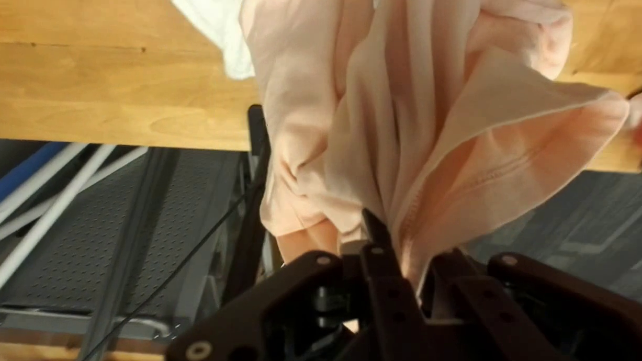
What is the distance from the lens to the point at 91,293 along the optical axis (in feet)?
3.210

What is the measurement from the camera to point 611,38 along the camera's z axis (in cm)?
43.0

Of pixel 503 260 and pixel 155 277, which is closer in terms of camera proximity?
pixel 503 260

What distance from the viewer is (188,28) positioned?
0.446 metres

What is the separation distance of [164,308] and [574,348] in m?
1.082

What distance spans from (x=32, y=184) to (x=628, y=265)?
8.427ft

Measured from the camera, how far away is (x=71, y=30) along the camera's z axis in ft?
1.498

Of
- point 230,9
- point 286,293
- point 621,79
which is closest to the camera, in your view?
point 286,293

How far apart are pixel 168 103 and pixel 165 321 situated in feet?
2.260

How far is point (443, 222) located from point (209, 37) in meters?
0.401

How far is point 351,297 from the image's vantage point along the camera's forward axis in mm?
122

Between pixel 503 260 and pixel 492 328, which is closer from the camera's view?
pixel 492 328

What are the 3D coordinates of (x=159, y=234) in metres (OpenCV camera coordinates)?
(-0.506, 0.169, 1.203)

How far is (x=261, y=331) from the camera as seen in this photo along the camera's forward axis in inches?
3.55

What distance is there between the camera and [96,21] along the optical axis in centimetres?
44.7

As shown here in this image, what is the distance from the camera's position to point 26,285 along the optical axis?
99.5 cm

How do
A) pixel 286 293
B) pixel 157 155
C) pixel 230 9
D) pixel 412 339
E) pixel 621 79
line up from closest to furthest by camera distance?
pixel 412 339, pixel 286 293, pixel 230 9, pixel 621 79, pixel 157 155

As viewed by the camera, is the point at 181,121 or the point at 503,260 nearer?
the point at 503,260

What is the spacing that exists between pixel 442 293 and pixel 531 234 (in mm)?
2056

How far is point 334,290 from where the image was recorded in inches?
4.65

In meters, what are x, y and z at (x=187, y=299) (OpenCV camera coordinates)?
(-0.367, 0.327, 1.055)

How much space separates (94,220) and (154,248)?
19.2 centimetres

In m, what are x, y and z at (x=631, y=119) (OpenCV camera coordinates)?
(0.387, -0.077, 0.480)
